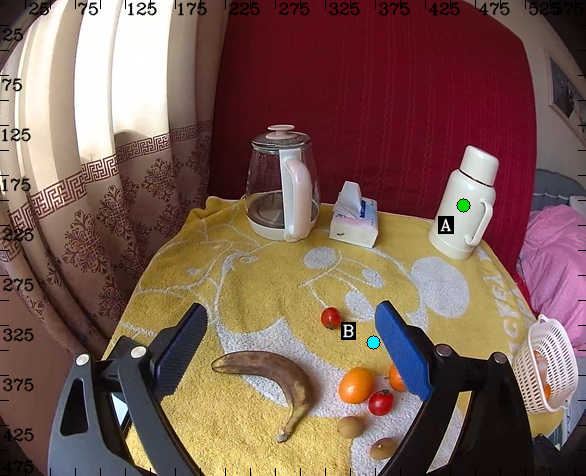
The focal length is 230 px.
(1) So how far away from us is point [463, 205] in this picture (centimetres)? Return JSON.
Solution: {"answer_cm": 35.9}
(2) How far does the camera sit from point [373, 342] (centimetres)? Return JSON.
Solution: {"answer_cm": 26.5}
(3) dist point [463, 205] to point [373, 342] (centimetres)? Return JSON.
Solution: {"answer_cm": 33.6}
